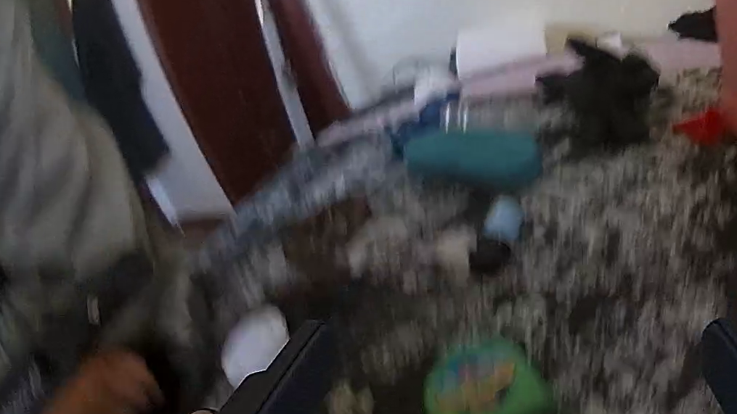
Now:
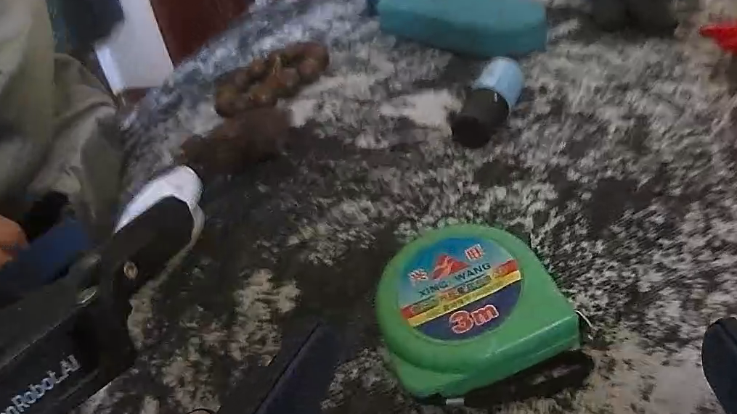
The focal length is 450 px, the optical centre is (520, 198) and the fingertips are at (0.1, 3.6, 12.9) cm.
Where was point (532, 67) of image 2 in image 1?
[532, 197]
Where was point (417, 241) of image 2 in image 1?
[449, 358]
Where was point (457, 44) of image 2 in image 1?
[471, 181]
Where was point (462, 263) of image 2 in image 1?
[477, 369]
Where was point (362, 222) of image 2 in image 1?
[413, 351]
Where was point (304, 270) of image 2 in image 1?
[375, 387]
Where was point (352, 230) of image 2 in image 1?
[407, 358]
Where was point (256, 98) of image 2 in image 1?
[318, 249]
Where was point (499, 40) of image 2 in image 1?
[501, 179]
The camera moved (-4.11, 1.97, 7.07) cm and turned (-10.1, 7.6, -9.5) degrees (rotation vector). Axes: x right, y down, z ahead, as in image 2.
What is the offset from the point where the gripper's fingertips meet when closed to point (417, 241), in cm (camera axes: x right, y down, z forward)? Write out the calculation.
Match in image 1: (449, 358)
Lens distortion: too large to triangulate
Estimated depth: about 14.4 cm
Right of the camera = (x - centre x) * depth / focal length = (417 - 520) * 14.4 / 450 = -3.3 cm
Down from the camera = (y - centre y) * depth / focal length = (241 - 198) * 14.4 / 450 = 1.4 cm
Offset = (right, down, depth) - fingertips = (-3.3, 1.4, 14.4) - (0.1, 3.6, 12.9) = (-3.4, -2.2, 1.5) cm
Between the fingers? no
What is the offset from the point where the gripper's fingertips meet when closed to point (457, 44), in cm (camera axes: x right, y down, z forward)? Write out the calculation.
Match in image 1: (471, 181)
Lens distortion: too large to triangulate
Estimated depth: about 30.0 cm
Right of the camera: about -4.4 cm
Down from the camera: about -10.8 cm
Offset = (right, down, depth) - fingertips = (-4.4, -10.8, 30.0) - (0.1, 3.6, 12.9) = (-4.5, -14.4, 17.1) cm
Between the fingers? no
